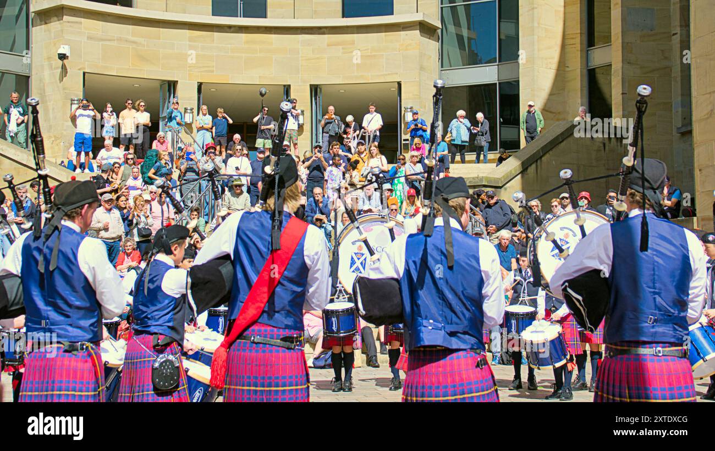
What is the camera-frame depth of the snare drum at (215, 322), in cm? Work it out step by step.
Edge pixels: (223, 306), (222, 334)
True size parallel to the image plane ~ 36.6 cm
Size in pixels = sqrt((223 - 222)**2 + (334 - 306)**2) = 28 px
Focal length ~ 870 px
Depth = focal length * true size / size in pixels = 870 * 36.6 / 28 = 1137.2 cm
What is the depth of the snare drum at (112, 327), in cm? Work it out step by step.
Edge pixels: (115, 317), (115, 340)
True size parallel to the image plane ~ 23.2 cm
Size in pixels = 340 - 317 = 23 px
Depth = focal length * true size / size in pixels = 870 * 23.2 / 23 = 877.6 cm
